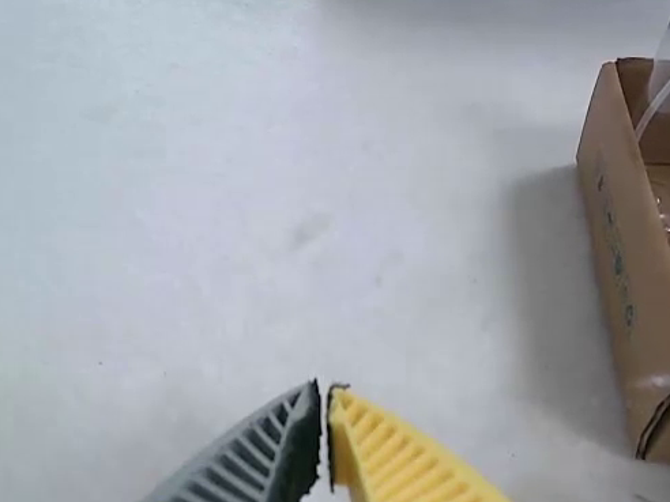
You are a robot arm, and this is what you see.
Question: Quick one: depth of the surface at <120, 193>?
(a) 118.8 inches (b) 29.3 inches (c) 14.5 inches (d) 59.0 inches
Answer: c

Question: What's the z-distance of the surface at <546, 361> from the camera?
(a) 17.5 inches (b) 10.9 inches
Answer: b

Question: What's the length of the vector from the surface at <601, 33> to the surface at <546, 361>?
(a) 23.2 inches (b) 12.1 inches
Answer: b

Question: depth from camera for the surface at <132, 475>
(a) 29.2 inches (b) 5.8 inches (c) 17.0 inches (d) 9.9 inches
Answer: d

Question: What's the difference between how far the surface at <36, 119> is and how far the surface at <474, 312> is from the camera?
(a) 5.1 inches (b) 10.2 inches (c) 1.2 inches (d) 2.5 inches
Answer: a

